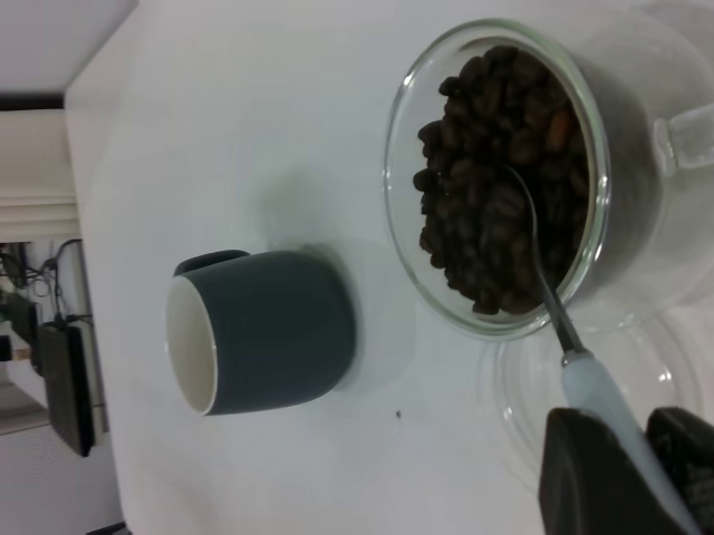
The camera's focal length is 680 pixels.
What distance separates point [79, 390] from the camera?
Around 130.7 centimetres.
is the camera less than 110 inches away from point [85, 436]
Yes.
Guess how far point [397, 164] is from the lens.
Around 22.4 centimetres.
